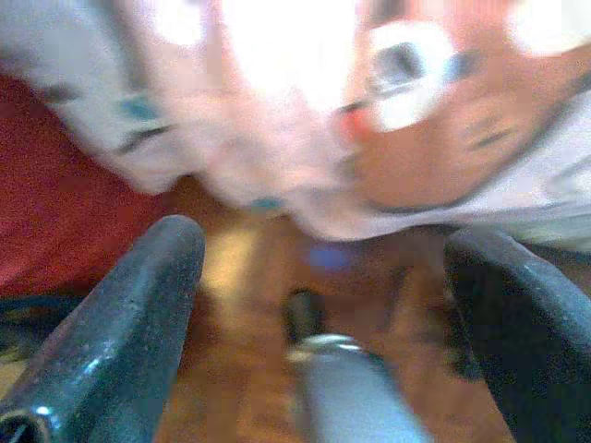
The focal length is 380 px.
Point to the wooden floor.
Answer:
[250,305]

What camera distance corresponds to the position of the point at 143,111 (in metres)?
0.292

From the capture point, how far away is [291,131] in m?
0.269

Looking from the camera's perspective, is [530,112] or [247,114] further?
[247,114]

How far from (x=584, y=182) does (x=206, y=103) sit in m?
0.268

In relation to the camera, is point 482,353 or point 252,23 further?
point 252,23

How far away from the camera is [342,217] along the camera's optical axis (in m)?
0.350

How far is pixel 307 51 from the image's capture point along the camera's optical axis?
21.7 cm

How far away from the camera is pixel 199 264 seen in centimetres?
9.7

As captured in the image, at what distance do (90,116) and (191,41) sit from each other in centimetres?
14.5

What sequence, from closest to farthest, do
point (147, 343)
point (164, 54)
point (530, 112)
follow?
1. point (147, 343)
2. point (530, 112)
3. point (164, 54)

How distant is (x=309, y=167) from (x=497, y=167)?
133 mm

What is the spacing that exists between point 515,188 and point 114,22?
283 mm

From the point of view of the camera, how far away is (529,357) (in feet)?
0.218

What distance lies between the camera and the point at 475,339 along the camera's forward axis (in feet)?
0.277

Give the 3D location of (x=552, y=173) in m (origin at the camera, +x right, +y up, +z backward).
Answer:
(0.169, 0.032, -0.242)

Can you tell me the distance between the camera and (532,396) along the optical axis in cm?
6.6

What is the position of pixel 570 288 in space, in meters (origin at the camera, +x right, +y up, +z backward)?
(0.049, -0.012, -0.065)
